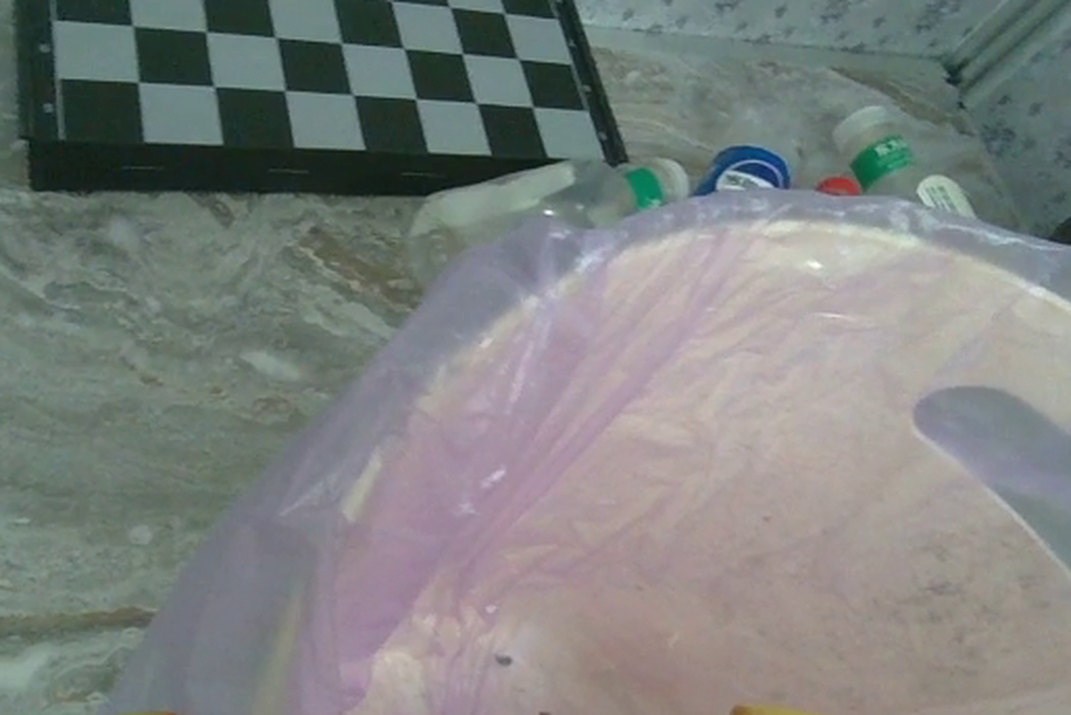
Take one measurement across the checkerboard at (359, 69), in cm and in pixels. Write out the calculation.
True span ≈ 35.2 cm
Endpoints: (21, 69), (594, 69)
Apparent span = 594 - 21 = 573 px
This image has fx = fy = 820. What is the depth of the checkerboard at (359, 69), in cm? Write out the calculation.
Distance = focal length · true span / apparent span = 820 · 35.2 / 573 = 50.4 cm
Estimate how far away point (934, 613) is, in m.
0.269
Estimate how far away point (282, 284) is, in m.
0.466
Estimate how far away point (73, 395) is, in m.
0.408
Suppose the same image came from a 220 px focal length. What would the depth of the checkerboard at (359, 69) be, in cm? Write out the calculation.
Distance = focal length · true span / apparent span = 220 · 35.2 / 573 = 13.5 cm
